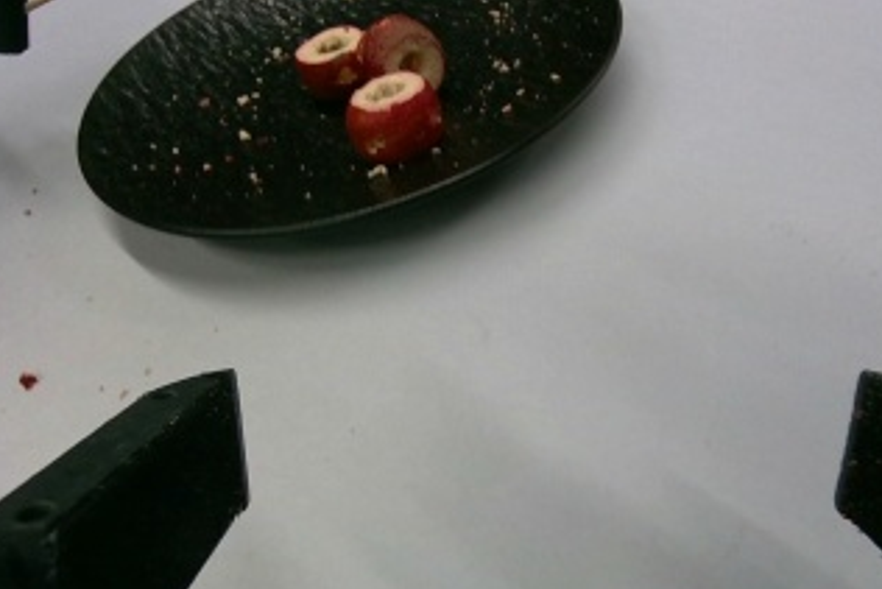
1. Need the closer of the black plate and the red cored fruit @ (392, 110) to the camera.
red cored fruit
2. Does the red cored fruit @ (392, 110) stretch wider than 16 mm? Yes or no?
yes
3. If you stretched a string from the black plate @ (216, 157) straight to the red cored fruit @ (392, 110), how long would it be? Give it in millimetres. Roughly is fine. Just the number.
78
